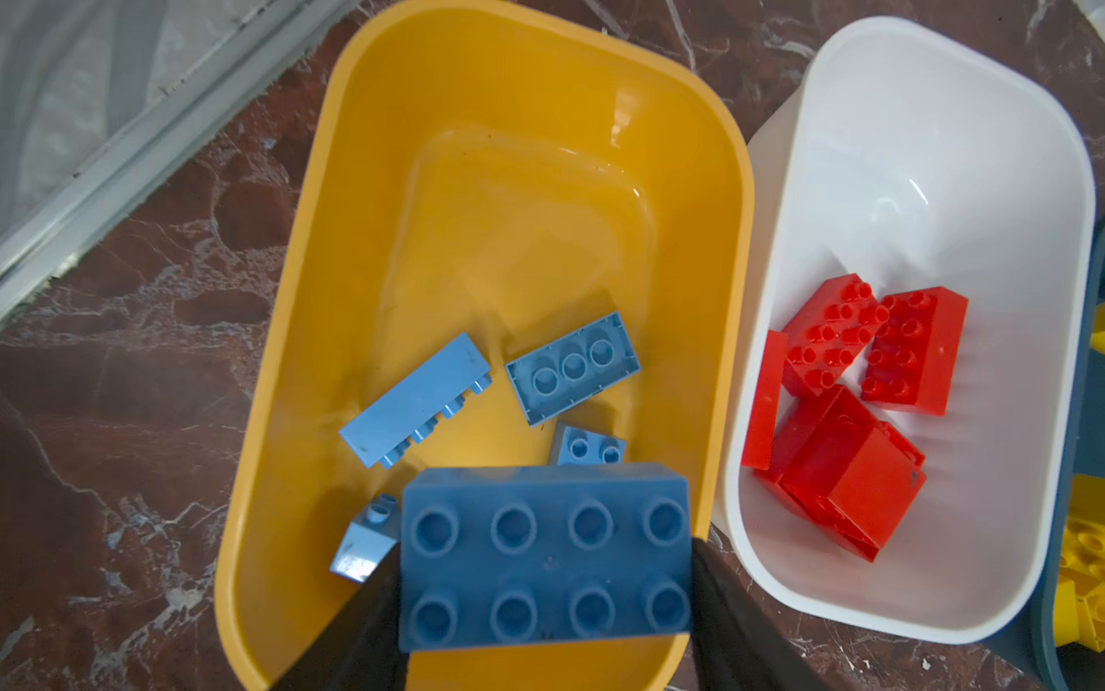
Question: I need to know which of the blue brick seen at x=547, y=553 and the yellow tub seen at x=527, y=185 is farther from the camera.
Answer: The yellow tub.

